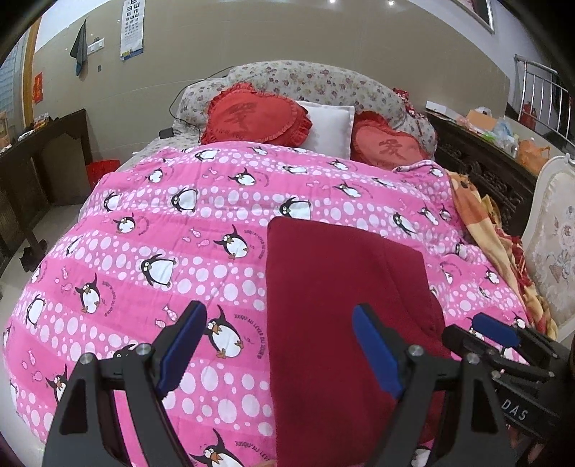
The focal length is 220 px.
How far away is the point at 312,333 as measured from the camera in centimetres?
16.7

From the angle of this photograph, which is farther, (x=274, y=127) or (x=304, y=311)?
(x=274, y=127)

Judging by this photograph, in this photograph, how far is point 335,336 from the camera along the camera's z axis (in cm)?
16.3

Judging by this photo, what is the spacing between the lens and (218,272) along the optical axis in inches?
11.08

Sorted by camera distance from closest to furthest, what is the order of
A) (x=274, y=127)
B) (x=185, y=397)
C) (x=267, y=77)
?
(x=185, y=397) → (x=274, y=127) → (x=267, y=77)

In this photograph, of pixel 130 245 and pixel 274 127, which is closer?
pixel 130 245

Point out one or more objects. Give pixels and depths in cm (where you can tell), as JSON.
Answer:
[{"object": "dark wooden cabinet", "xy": [485, 158]}, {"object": "pink penguin quilt", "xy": [179, 237], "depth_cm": 31.2}, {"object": "white pillow", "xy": [330, 129], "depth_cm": 76.6}, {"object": "white chair", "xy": [553, 244]}, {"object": "dark red garment", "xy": [334, 309], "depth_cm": 18.0}, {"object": "dark table", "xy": [43, 151]}]

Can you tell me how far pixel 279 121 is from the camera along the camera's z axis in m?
0.682

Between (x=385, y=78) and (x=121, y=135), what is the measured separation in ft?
5.857

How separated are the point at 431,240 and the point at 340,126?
0.637 meters

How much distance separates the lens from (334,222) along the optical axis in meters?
0.340

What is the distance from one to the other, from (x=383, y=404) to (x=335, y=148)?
847 mm

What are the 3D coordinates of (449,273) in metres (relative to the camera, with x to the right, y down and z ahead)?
(0.327, 0.054, 0.324)

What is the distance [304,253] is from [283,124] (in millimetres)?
627

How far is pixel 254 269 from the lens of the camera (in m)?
0.289

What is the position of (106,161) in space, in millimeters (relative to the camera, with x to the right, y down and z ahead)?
(-1270, -623, 1179)

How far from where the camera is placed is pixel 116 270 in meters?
0.249

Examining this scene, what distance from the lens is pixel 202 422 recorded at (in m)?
0.148
